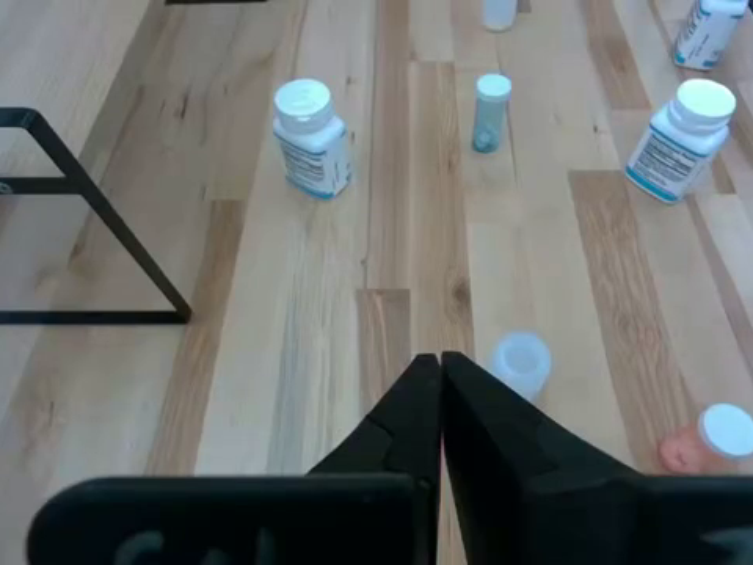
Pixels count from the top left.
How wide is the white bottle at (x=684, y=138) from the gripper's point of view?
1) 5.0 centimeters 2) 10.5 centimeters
1) 5.0 centimeters

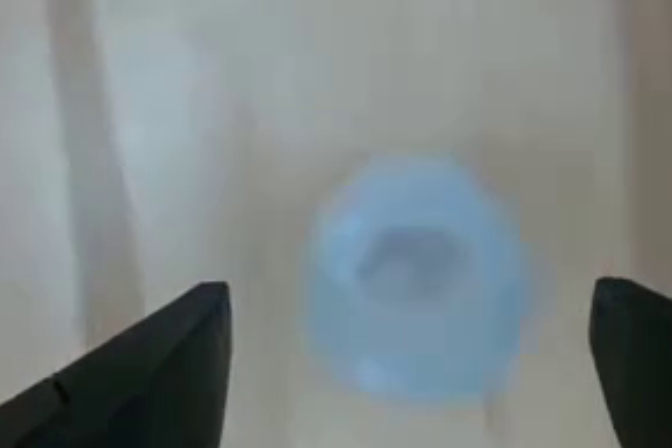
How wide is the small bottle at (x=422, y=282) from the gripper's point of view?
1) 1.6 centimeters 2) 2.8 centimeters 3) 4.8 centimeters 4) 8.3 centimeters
3) 4.8 centimeters

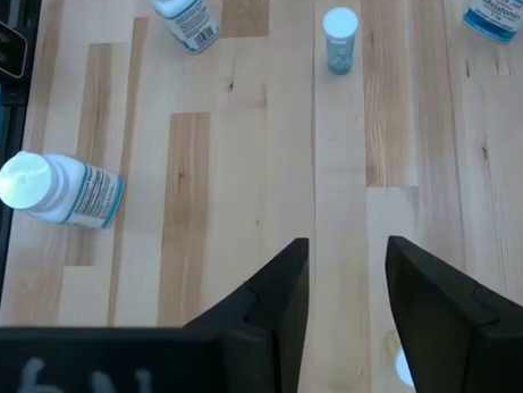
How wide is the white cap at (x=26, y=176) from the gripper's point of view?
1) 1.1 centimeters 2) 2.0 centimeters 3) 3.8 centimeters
3) 3.8 centimeters

